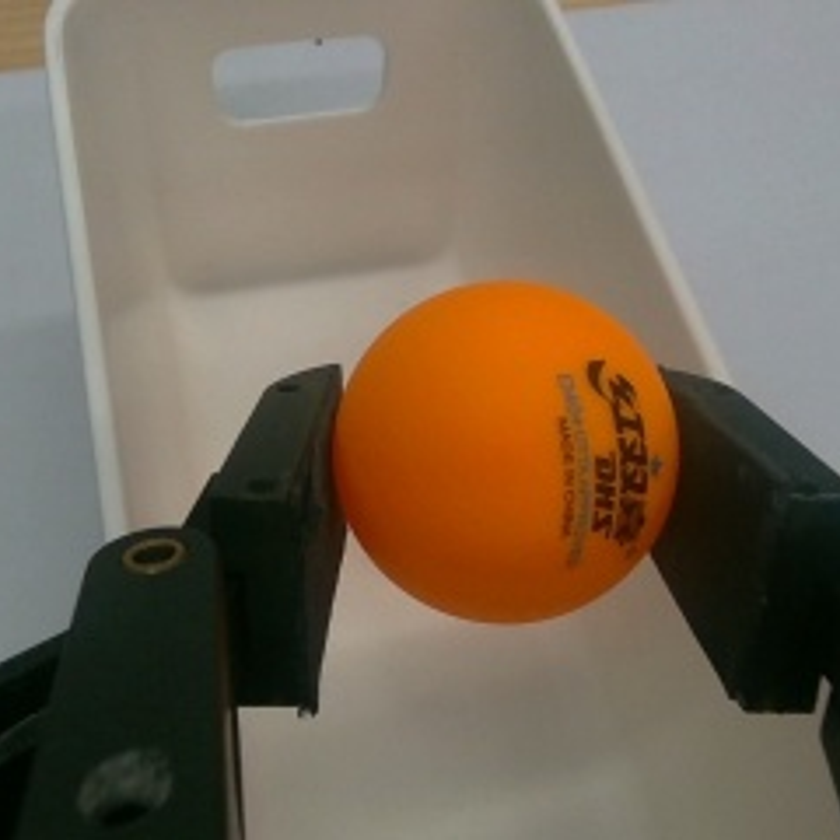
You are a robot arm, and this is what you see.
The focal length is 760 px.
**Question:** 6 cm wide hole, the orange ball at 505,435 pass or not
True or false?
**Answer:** true

